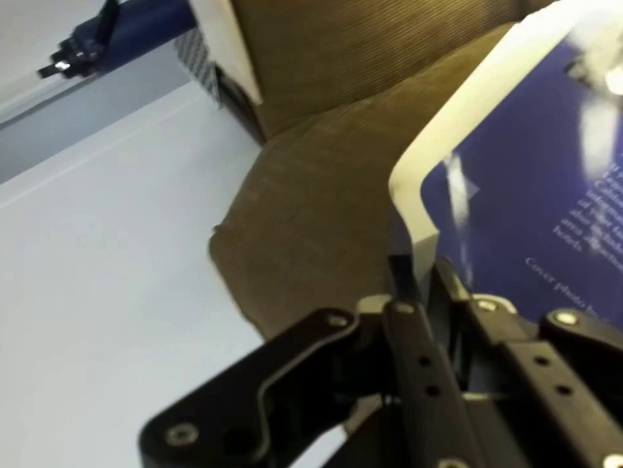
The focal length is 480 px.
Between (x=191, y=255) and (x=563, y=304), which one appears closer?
(x=563, y=304)

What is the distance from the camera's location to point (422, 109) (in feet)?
1.839

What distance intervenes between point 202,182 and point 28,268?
0.625 m

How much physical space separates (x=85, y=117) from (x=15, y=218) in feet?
1.592

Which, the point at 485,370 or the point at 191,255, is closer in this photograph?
the point at 485,370

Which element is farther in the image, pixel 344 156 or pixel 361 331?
pixel 344 156

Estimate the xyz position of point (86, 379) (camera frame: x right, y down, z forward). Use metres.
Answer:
(-0.589, 0.381, 1.273)

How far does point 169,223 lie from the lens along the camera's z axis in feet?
5.042

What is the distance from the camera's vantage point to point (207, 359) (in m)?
1.216

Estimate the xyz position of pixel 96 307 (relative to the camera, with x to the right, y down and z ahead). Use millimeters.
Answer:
(-626, 213, 1412)

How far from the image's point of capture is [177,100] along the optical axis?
6.416 feet

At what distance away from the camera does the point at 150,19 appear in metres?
1.226

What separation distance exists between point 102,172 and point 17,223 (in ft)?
1.112

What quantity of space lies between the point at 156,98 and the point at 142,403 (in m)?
1.361

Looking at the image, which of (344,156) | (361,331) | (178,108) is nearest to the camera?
(361,331)

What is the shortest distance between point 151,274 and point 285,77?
96.2 centimetres

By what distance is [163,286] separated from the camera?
4.561 feet

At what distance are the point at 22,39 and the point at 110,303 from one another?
0.960 metres

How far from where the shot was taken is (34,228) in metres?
1.706

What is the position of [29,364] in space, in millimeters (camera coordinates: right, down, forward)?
(-780, 363, 1350)

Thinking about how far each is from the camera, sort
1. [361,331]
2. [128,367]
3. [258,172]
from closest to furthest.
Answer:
[361,331] < [258,172] < [128,367]

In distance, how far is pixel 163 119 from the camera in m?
1.900

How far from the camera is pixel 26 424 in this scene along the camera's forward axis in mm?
1241
